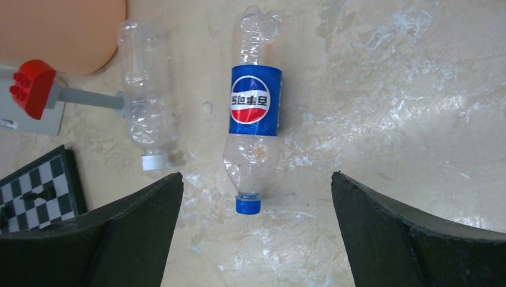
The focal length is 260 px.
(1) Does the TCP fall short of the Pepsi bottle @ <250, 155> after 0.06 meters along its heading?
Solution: Yes.
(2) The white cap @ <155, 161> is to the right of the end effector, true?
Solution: No.
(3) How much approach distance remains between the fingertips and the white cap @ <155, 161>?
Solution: 15.0 centimeters more.
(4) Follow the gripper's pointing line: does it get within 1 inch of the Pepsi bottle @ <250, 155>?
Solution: No.
